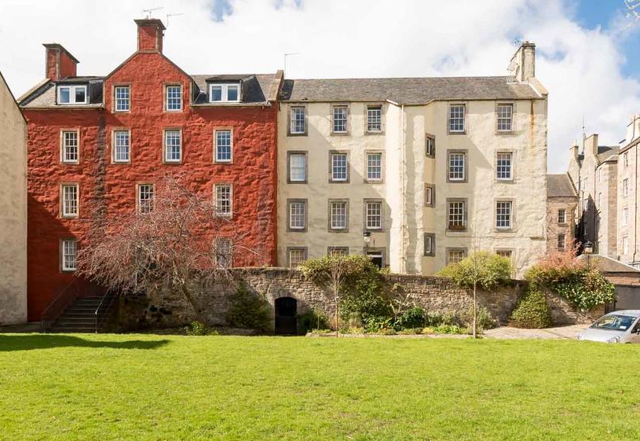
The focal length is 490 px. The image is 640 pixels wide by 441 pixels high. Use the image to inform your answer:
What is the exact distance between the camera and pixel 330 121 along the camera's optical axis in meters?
31.0

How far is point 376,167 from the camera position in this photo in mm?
30807

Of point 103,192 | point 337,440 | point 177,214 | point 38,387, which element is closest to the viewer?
point 337,440

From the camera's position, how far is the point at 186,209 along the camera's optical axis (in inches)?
884

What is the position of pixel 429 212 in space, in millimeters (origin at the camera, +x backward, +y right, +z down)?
(-30266, 6833, -458)

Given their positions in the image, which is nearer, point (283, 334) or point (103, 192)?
point (283, 334)

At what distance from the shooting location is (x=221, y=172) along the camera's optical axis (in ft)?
96.7

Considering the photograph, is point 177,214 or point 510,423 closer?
point 510,423

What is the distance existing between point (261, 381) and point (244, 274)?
14913 mm

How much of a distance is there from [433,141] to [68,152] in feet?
73.1

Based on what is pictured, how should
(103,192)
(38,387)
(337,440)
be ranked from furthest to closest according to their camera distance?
(103,192) > (38,387) > (337,440)

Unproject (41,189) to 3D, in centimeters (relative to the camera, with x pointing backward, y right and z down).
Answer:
(-2905, -1667, -185)

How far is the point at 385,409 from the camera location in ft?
25.8

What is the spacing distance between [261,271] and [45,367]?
1417cm

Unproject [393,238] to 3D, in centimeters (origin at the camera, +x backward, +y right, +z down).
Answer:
(-2992, 455, 114)

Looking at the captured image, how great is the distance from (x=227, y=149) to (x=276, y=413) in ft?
78.2

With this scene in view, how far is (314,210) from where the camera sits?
3045 centimetres

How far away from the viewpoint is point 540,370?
11.1 meters

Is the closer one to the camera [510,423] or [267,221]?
[510,423]

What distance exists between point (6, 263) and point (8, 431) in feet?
76.7

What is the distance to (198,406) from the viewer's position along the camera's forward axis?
7.78m

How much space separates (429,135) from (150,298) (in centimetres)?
1895

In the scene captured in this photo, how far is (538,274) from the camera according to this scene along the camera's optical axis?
972 inches
